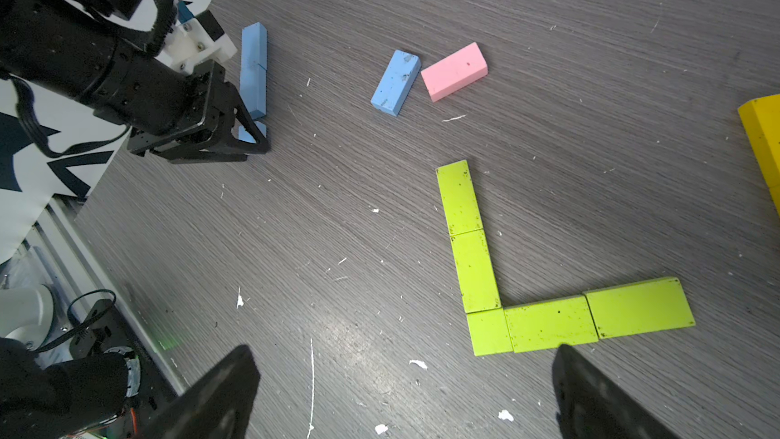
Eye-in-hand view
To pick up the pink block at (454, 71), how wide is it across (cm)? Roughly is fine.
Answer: Looks like 3 cm.
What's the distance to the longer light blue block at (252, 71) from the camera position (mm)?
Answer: 385 mm from the camera.
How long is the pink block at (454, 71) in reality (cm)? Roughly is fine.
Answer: around 6 cm
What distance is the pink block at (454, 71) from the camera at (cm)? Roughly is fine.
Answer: Somewhere near 30 cm.
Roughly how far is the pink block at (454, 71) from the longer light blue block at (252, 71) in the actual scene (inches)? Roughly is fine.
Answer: Roughly 10 in in a straight line.
